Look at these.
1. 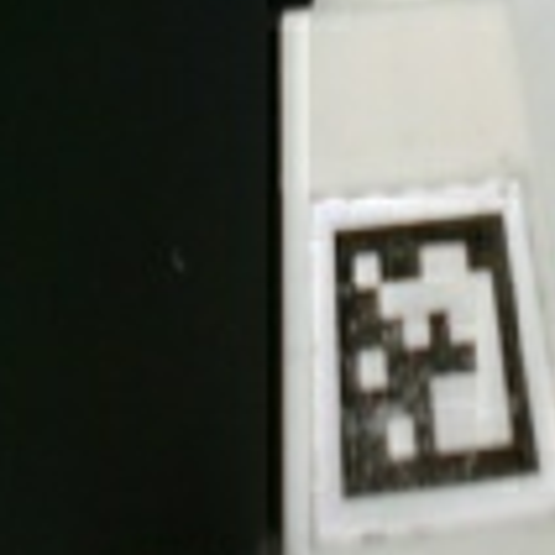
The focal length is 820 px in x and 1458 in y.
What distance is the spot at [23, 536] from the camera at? About 17.0 cm.
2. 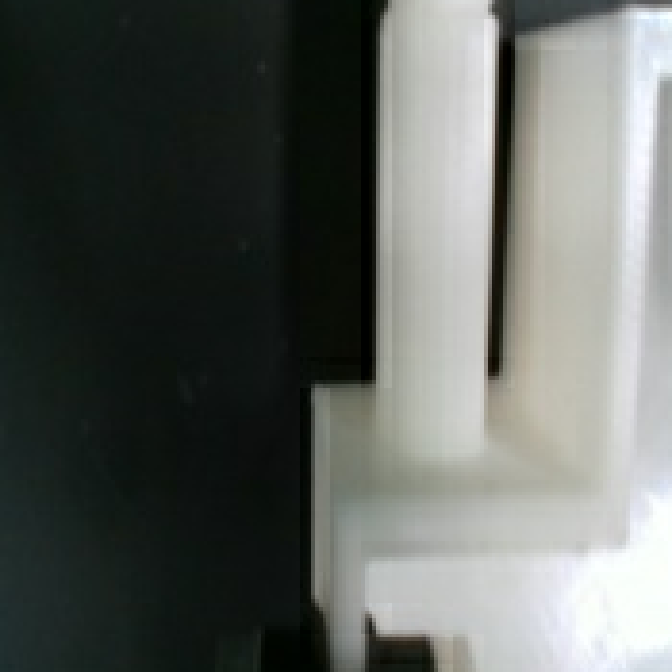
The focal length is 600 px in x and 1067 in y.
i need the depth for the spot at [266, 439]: About 9.5 cm.
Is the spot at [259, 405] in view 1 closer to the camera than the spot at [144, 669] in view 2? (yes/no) No.
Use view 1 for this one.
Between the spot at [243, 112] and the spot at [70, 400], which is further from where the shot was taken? The spot at [243, 112].
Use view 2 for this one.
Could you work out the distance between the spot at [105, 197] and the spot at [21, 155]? About 1.2 cm.
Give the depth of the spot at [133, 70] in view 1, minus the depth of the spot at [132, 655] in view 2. 12.4 cm.
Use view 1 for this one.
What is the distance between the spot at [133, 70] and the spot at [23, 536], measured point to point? About 7.7 cm.
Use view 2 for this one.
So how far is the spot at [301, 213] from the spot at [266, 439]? About 2.1 cm.
